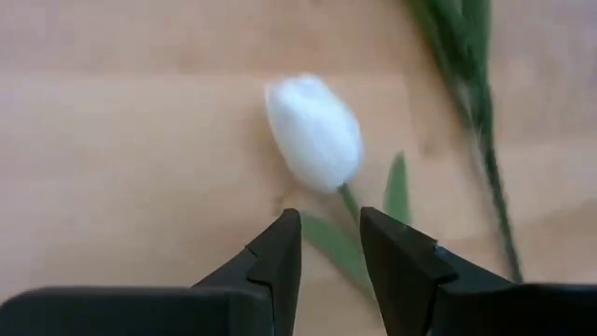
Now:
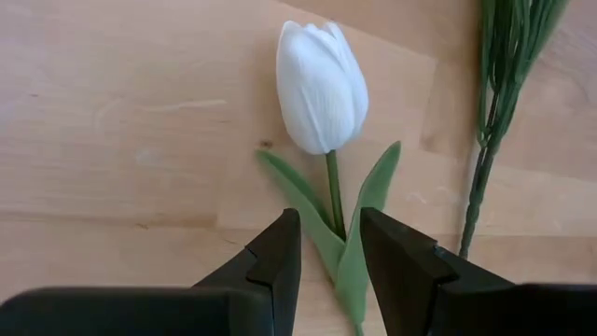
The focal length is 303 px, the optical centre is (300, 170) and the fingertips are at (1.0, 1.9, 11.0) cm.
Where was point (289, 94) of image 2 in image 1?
[290, 142]
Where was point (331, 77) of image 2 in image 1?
[323, 114]
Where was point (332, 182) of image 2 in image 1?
[354, 213]
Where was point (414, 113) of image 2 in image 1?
[404, 126]
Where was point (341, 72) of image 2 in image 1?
[331, 108]
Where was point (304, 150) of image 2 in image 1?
[318, 190]
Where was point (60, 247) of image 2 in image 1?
out of view
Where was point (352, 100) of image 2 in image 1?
[347, 128]
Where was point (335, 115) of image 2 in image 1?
[335, 146]
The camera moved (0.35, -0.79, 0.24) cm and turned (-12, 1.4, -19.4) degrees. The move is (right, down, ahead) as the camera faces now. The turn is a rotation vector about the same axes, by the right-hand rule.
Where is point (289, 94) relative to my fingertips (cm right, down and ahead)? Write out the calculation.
Match in image 1: (290, 142)
Lens distortion: small
Corrected for the turn = (290, 142) rotated by (12, -1.4, 19.4) degrees = (303, 74)
Disparity in y = 74 − 94 = -20 px
Pixels from centre = 74 − 170 = -96 px
Depth = (focal length × move down − pixels from centre × move ahead) ÷ disparity = (303 × (-0.79) − (-96) × 0.24) ÷ (-20) = (-239.37 − (-23.04)) ÷ (-20) = -216.33 ÷ (-20) = 10.8 cm
Right of the camera = (x − centre x) × depth ÷ focal length = (289 − 300) × 10.8 ÷ 303 = -0.4 cm
Down from the camera = (y − centre y) × depth ÷ focal length = (94 − 170) × 10.8 ÷ 303 = -2.7 cm
From the fingertips = (right, down, depth) − fingertips = (-0.4, -2.7, 10.8) − (1.0, 1.9, 11.0) = (-1.4, -4.6, -0.2) cm
Would the fingertips close on that exact spot? no
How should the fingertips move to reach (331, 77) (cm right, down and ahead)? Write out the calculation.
Match in image 1: (323, 114)
Lens distortion: small
Corrected for the turn = (323, 114) rotated by (12, -1.4, 19.4) degrees = (346, 57)
Disparity in y = 57 − 77 = -20 px
Pixels from centre = 57 − 170 = -113 px
Depth = (focal length × move down − pixels from centre × move ahead) ÷ disparity = (303 × (-0.79) − (-113) × 0.24) ÷ (-20) = (-239.37 − (-27.12)) ÷ (-20) = -212.25 ÷ (-20) = 10.6 cm
Right of the camera = (x − centre x) × depth ÷ focal length = (331 − 300) × 10.6 ÷ 303 = 1.1 cm
Down from the camera = (y − centre y) × depth ÷ focal length = (77 − 170) × 10.6 ÷ 303 = -3.3 cm
From the fingertips = (right, down, depth) − fingertips = (1.1, -3.3, 10.6) − (1.0, 1.9, 11.0) = (0.1, -5.2, -0.4) cm
Would the fingertips close on that exact spot? no
